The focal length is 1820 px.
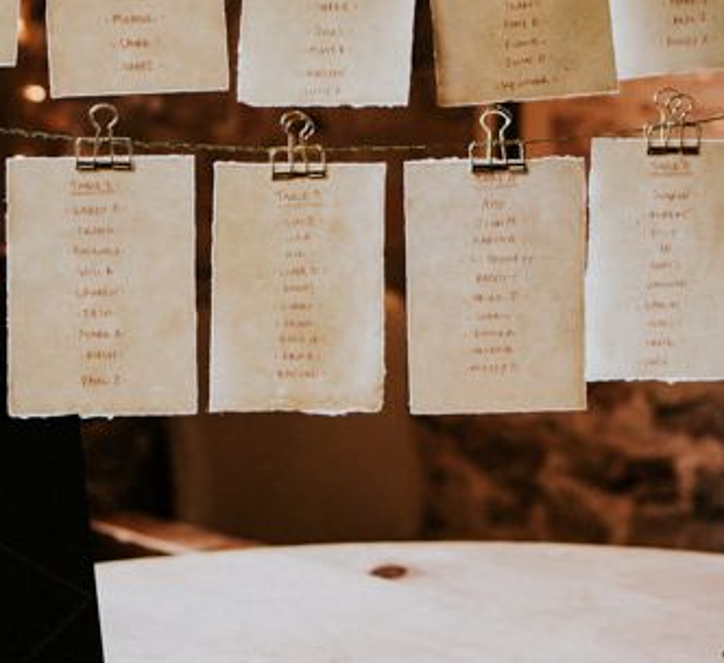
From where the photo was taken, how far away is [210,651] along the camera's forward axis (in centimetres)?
144

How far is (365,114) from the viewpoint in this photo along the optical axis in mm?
3541

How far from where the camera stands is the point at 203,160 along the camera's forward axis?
11.0 ft

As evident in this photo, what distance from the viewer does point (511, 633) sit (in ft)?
4.86

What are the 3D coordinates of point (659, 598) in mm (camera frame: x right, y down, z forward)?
(254, 228, 1568)

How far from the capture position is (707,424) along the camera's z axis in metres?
3.43

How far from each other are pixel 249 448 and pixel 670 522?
0.85 meters

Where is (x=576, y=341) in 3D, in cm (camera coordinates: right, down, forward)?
(16, 1, 138)

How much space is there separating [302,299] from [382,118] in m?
2.27

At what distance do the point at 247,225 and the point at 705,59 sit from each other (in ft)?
1.21

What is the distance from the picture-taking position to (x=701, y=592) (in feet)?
5.21

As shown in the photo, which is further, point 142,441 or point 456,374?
point 142,441

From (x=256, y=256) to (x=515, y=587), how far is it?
0.43 meters

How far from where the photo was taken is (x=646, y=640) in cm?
146

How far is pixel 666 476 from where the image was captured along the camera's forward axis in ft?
11.5

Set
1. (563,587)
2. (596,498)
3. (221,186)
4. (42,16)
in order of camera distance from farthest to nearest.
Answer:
(596,498) > (42,16) > (563,587) > (221,186)

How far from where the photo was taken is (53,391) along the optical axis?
4.39ft

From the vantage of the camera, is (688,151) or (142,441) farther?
(142,441)

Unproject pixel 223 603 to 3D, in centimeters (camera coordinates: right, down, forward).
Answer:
(-12, 23, 156)

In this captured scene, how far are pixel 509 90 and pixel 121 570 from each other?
593 mm

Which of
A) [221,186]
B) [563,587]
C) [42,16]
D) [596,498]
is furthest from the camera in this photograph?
[596,498]

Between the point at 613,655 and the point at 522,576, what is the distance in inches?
8.3

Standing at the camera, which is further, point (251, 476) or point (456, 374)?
point (251, 476)
